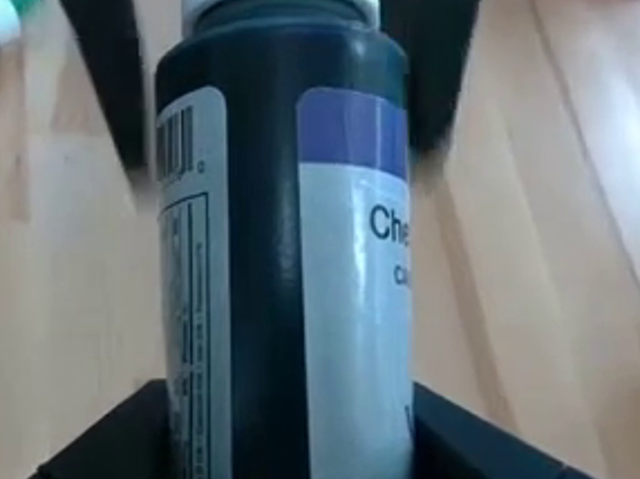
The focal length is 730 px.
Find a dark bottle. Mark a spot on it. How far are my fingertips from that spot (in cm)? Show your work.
Where the fingertips would meet: pixel (293, 415), depth: about 10.9 cm
Dark bottle: pixel (285, 321), depth: about 7.9 cm
Ahead = object depth - fingertip depth = 7.9 - 10.9 = -3.0 cm
Right of the fingertips: about -0.4 cm
Down from the fingertips: about -1.5 cm
Straight-line distance = sqrt(ahead^2 + right^2 + down^2) = sqrt((-3.0)^2 + (-0.4)^2 + (-1.5)^2) = 3.4 cm
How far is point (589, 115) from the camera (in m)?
0.43
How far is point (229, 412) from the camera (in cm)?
8.0
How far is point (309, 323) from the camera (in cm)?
7.9
